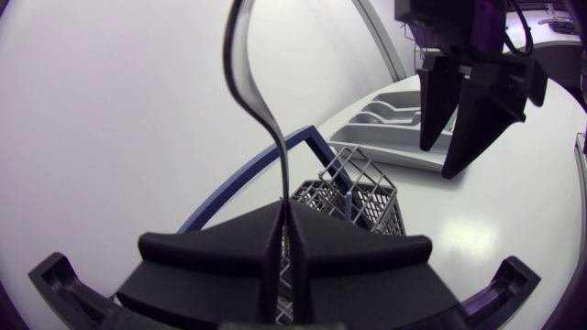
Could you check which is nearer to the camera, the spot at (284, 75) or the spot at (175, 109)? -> The spot at (175, 109).
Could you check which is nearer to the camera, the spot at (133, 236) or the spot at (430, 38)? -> The spot at (133, 236).
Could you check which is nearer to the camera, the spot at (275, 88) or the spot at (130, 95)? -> The spot at (130, 95).
